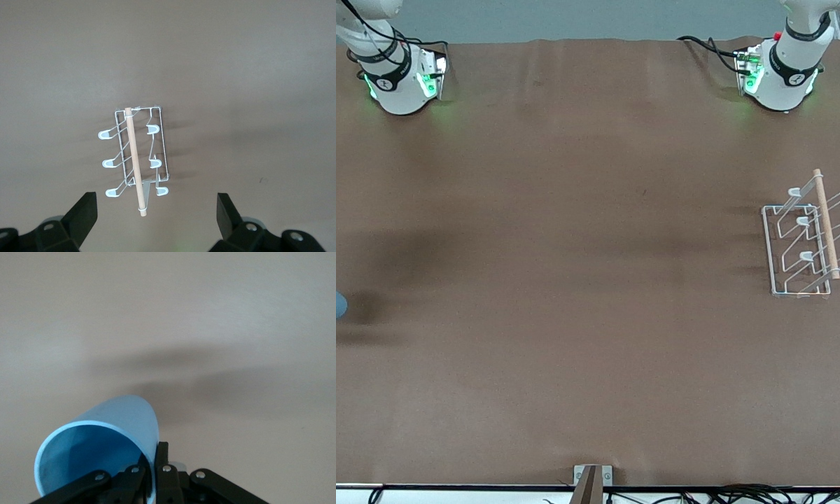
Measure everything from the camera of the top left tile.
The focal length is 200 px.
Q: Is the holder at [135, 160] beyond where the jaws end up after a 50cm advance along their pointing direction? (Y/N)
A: N.
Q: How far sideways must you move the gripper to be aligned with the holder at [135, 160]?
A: My estimate is 64mm left.
